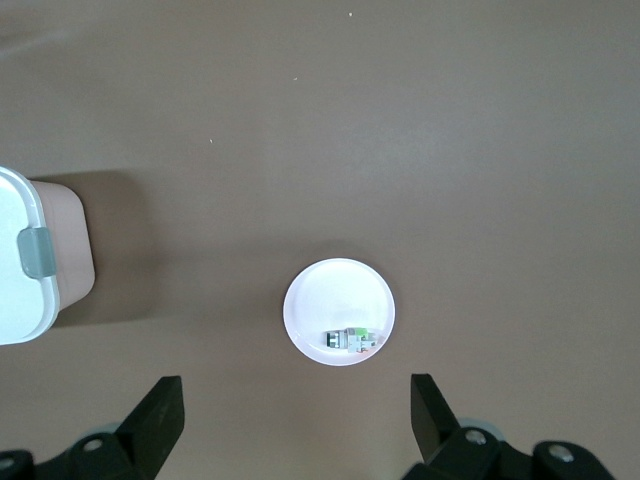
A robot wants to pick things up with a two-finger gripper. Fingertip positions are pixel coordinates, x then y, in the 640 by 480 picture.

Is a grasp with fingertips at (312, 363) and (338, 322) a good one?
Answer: Yes

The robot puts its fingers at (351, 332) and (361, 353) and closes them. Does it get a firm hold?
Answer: No

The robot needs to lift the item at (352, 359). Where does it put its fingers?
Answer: [[279, 313], [300, 312]]

